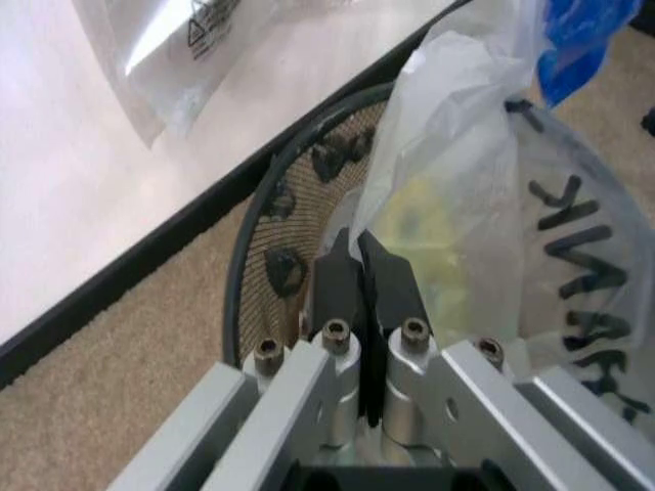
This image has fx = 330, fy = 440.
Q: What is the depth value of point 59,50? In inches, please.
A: approximately 11.5 inches
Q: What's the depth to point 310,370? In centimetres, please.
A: approximately 7.7 centimetres
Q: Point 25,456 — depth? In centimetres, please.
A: approximately 40.9 centimetres
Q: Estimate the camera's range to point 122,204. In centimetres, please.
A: approximately 40.7 centimetres
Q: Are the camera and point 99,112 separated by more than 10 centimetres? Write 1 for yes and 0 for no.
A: 1
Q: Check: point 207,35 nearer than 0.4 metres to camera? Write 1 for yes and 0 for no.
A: 1
